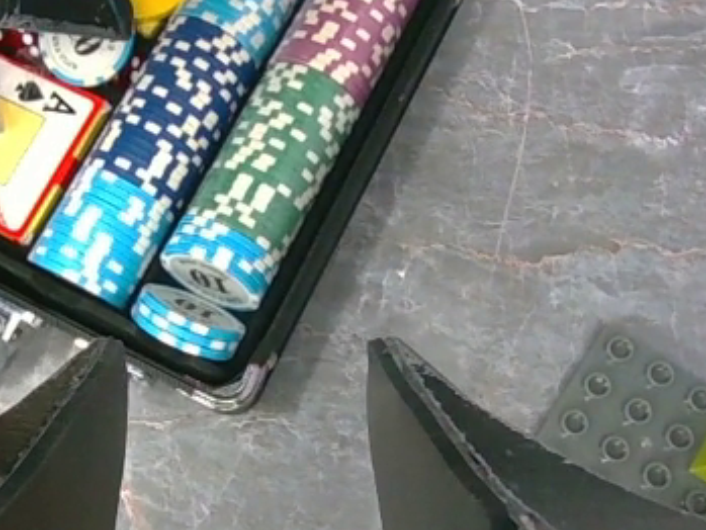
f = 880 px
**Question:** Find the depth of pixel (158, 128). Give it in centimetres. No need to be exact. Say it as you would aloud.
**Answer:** Thirty-one centimetres.

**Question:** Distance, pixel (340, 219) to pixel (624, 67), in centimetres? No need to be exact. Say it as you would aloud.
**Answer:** Fourteen centimetres.

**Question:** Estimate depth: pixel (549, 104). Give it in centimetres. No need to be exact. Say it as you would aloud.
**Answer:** Thirty-seven centimetres.

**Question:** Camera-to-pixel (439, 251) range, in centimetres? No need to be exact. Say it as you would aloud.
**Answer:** Thirty-five centimetres.

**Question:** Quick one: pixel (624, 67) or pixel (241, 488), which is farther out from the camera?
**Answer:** Pixel (624, 67).

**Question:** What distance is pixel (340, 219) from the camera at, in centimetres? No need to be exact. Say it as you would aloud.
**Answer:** Thirty-two centimetres.

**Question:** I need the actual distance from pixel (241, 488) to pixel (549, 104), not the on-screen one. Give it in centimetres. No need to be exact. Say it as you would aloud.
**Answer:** Twenty centimetres.

